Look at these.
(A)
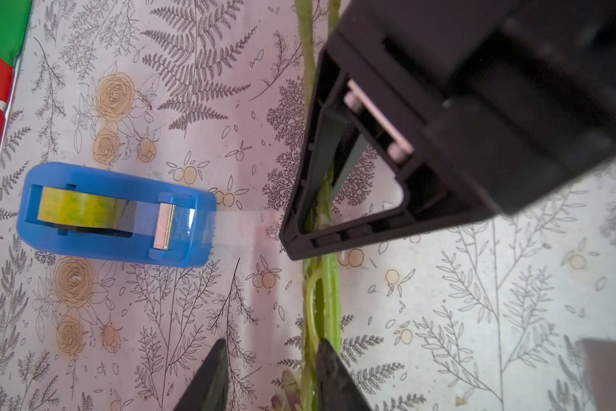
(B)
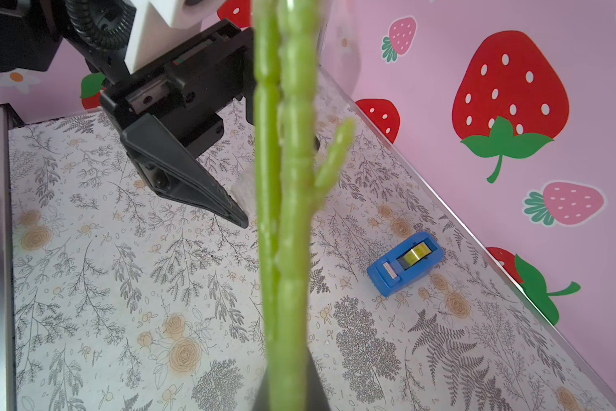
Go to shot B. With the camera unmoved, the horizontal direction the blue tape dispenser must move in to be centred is left.
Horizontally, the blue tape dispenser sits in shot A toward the left.
